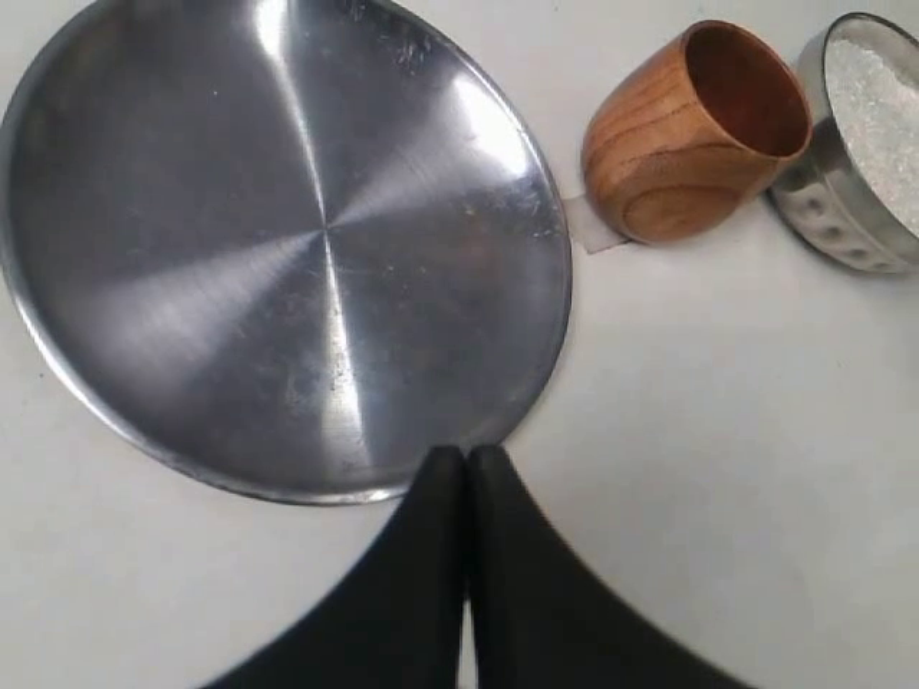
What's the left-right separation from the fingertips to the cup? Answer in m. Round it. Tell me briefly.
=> Around 0.09 m to the right.
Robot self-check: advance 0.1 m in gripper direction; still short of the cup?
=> Yes.
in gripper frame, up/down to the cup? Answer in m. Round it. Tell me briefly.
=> Nudge it 0.04 m up.
